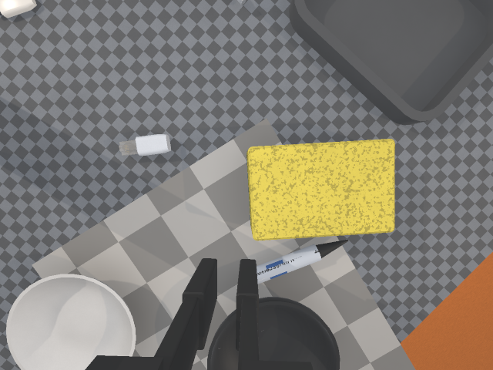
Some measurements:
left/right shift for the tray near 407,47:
right: 15.0 cm
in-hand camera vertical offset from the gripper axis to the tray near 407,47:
up: 16.5 cm
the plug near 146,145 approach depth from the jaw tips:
8.3 cm
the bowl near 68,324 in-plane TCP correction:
left: 16.2 cm / down: 9.1 cm
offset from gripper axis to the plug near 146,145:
left: 7.8 cm / up: 7.8 cm
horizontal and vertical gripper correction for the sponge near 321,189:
right: 6.6 cm / up: 4.1 cm
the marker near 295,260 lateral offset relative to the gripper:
right: 5.2 cm
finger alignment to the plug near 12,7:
left: 18.8 cm / up: 19.2 cm
